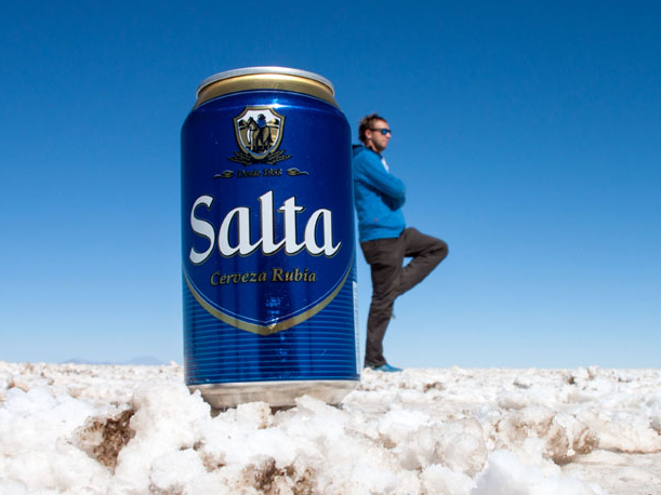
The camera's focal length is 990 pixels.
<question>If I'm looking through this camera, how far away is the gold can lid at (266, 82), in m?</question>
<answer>0.376 m</answer>
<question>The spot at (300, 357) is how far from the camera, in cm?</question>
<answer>36.7 cm</answer>
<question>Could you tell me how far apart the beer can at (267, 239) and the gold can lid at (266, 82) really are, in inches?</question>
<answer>2.4 in</answer>
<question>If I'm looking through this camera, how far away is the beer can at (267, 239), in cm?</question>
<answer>36.4 cm</answer>
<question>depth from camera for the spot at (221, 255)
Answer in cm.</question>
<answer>36.5 cm</answer>
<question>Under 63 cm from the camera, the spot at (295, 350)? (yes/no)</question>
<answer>Yes</answer>
